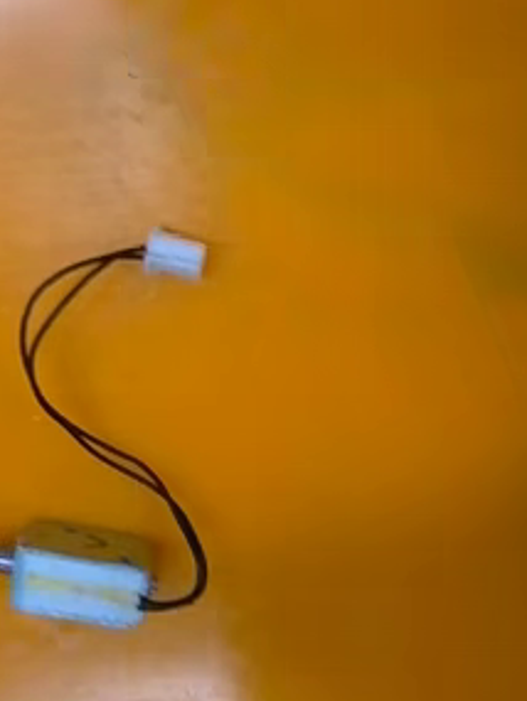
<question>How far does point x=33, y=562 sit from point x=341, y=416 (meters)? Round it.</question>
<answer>around 0.05m</answer>
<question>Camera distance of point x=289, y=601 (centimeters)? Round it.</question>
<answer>around 16cm</answer>
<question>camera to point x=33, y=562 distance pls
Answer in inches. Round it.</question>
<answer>around 6in</answer>
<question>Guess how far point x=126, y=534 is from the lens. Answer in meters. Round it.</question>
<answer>around 0.15m</answer>
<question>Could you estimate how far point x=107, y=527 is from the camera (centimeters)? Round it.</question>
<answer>around 15cm</answer>
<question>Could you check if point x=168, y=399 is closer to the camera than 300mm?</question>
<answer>yep</answer>
